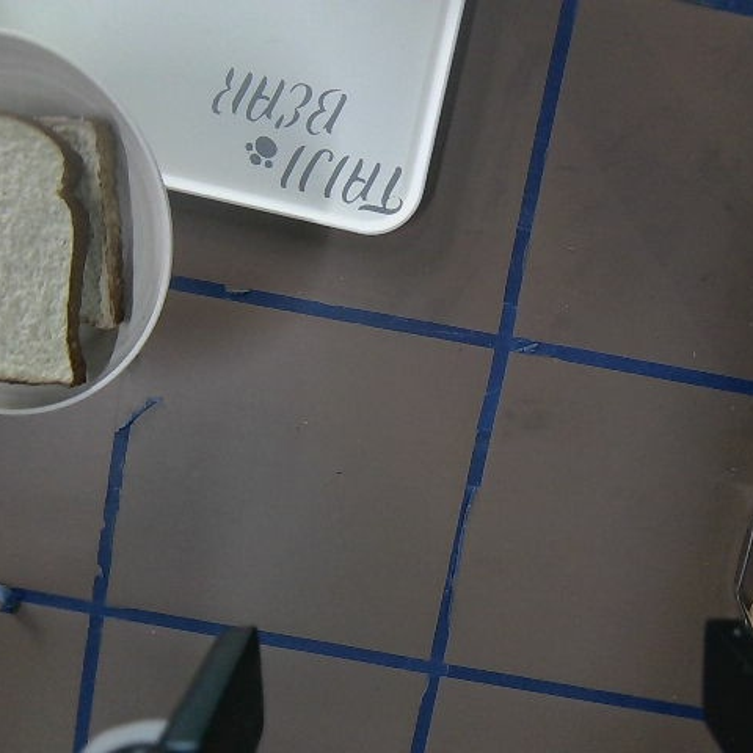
* **measured fingertip distance to the dark brown crust located at <72, 165>:** 29.8 cm
* **measured fingertip distance to the bread located at <3, 226>:** 30.3 cm
